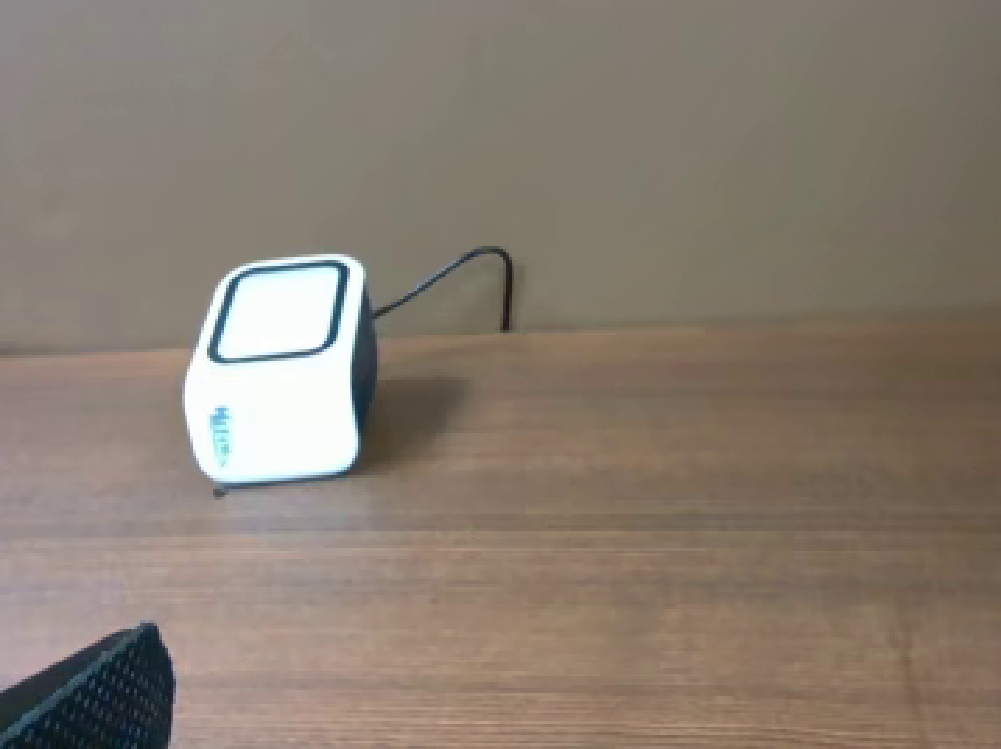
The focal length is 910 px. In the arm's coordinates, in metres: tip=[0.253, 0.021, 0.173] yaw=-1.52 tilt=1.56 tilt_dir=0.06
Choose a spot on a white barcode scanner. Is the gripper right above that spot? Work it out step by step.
White barcode scanner: pixel (283, 375)
Spot straight below the gripper: below the image
Error right in the image ≈ -0.184 m
Error up in the image ≈ 0.347 m
Image right, in the arm's axes = (cos(yaw), sin(yaw)) = (cos(-1.52), sin(-1.52)) = (0.051, -0.999)
Image up, in the arm's axes = (-sin(yaw), cos(yaw)) = (0.999, 0.051)
Move = error right * image right + error up * image up = -0.184 * (0.051, -0.999) + 0.347 * (0.999, 0.051) = (0.337, 0.202) m
New position = tip + move = (0.253, 0.021) + (0.337, 0.202) = (0.590, 0.223) m
Distance to move = sqrt(0.337^2 + 0.202^2) = 0.393 m
Lined up (within 0.02 m)? 0.393 >= 0.02, so no
